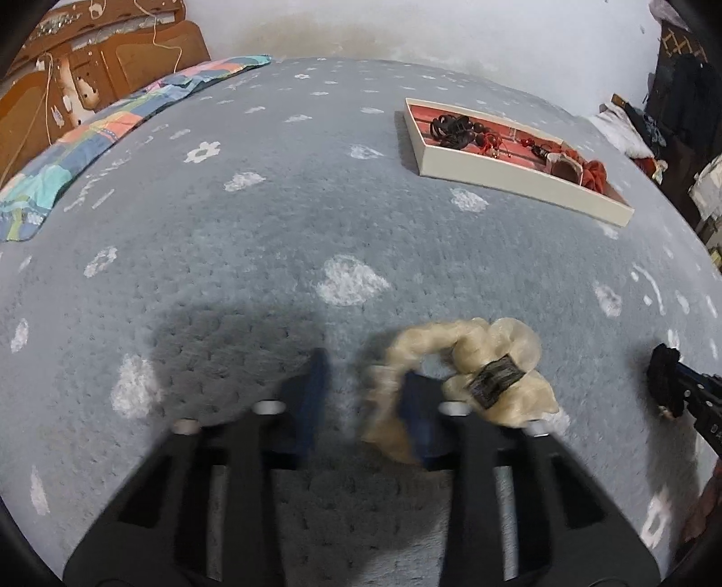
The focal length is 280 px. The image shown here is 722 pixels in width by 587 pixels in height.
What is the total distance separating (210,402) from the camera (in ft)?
0.350

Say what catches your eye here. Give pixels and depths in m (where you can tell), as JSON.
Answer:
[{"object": "cream scrunchie", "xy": [469, 370], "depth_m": 0.118}, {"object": "patchwork cloth", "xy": [90, 149]}]

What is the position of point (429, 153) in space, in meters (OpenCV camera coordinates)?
(0.066, -0.130, 0.242)

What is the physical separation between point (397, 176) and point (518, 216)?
12.4cm

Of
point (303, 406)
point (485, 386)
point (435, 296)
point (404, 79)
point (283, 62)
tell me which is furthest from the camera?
point (283, 62)

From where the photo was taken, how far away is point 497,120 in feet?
1.283

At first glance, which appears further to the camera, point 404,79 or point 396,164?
point 404,79

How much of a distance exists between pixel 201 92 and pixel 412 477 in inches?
38.02

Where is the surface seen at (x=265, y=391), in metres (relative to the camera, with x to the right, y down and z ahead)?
(-0.042, 0.046, 0.114)

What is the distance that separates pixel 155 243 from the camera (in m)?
0.172

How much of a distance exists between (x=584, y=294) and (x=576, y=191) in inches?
6.27

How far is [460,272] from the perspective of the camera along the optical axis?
174 mm

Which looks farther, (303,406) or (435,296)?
(435,296)

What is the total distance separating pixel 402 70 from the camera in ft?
2.840

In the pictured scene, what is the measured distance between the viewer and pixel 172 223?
0.189 m

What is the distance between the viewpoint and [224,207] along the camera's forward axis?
0.204 m

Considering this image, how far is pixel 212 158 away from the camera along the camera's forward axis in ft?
0.892

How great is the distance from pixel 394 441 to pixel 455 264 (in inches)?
4.79
